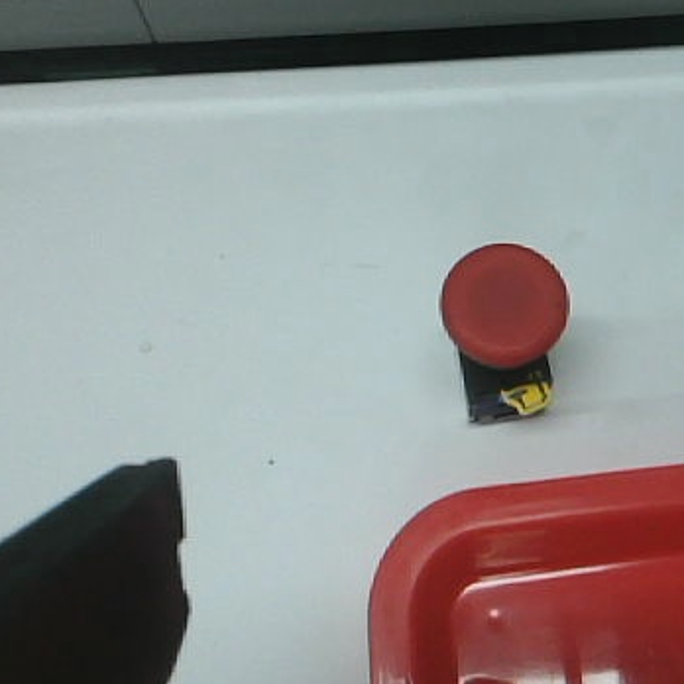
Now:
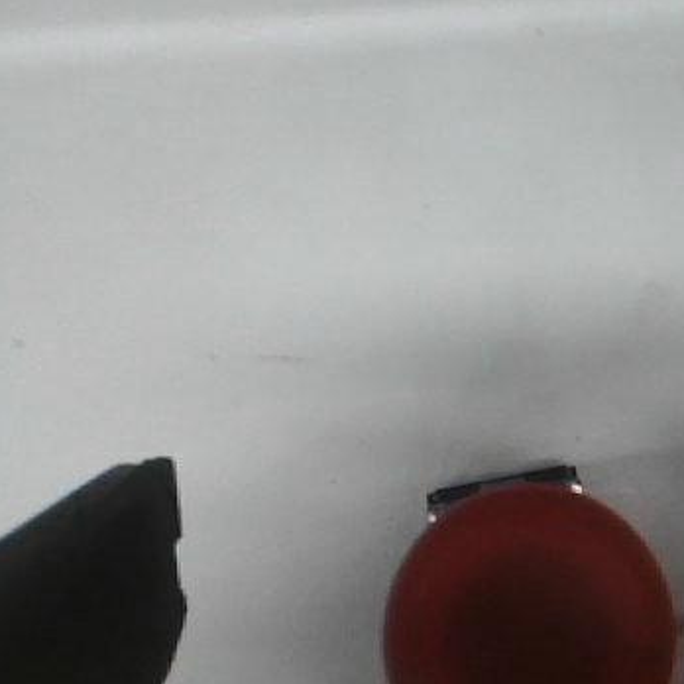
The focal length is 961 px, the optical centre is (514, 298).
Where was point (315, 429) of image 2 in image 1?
[384, 302]
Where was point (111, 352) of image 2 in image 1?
[271, 262]
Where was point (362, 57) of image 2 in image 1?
[411, 114]
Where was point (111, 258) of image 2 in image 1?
[271, 214]
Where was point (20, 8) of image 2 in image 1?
[223, 89]
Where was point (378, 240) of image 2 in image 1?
[420, 206]
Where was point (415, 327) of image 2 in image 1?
[441, 250]
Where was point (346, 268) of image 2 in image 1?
[402, 220]
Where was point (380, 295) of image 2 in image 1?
[421, 234]
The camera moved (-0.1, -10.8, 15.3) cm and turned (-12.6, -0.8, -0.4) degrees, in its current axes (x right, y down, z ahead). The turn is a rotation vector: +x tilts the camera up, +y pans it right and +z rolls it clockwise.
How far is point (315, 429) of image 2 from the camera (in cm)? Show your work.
Match in image 1: (384, 302)
Lens distortion: small
With the camera's turn undone = (384, 302) rotated by (12.6, 0.8, 0.4) degrees = (395, 87)
Parallax in y = 87 - 429 = -342 px
Pixels from centre = 87 - 298 = -211 px
Depth = (focal length · move down - pixels from centre · move ahead) / parallax = (961 · (-10.8) - (-211) · 15.3) / (-342) = (-10378.8 - (-3228.3)) / (-342) = -7150.5 / (-342) = 20.9 cm
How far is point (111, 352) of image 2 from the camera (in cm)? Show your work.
Match in image 1: (271, 262)
Lens distortion: small
With the camera's turn undone = (271, 262) rotated by (12.6, 0.8, 0.4) degrees = (278, 44)
Parallax in y = 44 - 352 = -308 px
Pixels from centre = 44 - 298 = -254 px
Depth = (focal length · move down - pixels from centre · move ahead) / parallax = (961 · (-10.8) - (-254) · 15.3) / (-308) = (-10378.8 - (-3886.2)) / (-308) = -6492.6 / (-308) = 21.1 cm
